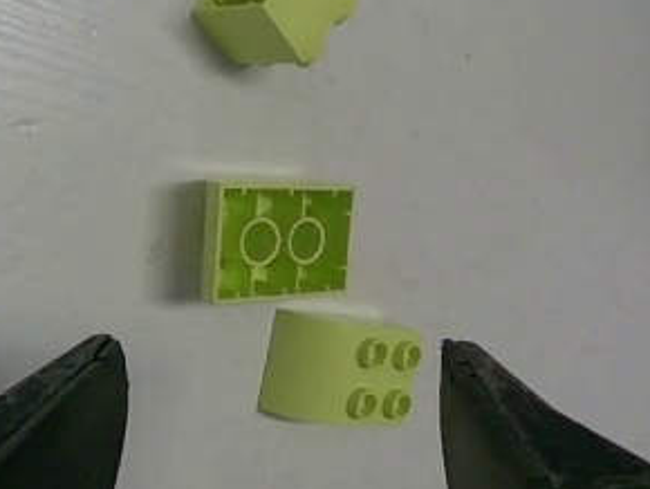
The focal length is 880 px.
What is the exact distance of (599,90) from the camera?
0.370m

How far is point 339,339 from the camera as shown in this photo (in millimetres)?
267

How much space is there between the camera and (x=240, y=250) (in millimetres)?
233

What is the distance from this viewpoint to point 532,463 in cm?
9.1

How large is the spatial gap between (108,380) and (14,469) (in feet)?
0.133

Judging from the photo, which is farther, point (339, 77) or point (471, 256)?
point (471, 256)

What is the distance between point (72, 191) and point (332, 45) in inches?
3.73

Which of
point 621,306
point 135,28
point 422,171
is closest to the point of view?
point 135,28

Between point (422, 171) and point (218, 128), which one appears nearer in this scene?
point (218, 128)

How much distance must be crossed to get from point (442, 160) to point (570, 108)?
3.12 inches

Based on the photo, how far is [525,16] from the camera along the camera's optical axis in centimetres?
33.0

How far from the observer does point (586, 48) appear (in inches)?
14.15

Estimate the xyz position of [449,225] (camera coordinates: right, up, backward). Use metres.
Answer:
(0.045, 0.007, -0.319)

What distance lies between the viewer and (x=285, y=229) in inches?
9.54

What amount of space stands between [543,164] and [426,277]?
0.076m

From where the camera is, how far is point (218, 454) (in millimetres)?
264

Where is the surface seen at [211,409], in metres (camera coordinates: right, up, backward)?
(-0.033, -0.049, -0.259)

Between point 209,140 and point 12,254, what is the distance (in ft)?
0.208

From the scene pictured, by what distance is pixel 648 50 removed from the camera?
39.2cm

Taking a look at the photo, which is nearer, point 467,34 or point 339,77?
point 339,77

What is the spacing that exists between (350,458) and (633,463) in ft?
0.714

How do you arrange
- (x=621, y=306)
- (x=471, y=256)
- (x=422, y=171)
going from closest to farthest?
(x=422, y=171) → (x=471, y=256) → (x=621, y=306)

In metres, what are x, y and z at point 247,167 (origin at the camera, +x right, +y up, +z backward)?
(-0.022, 0.022, -0.256)
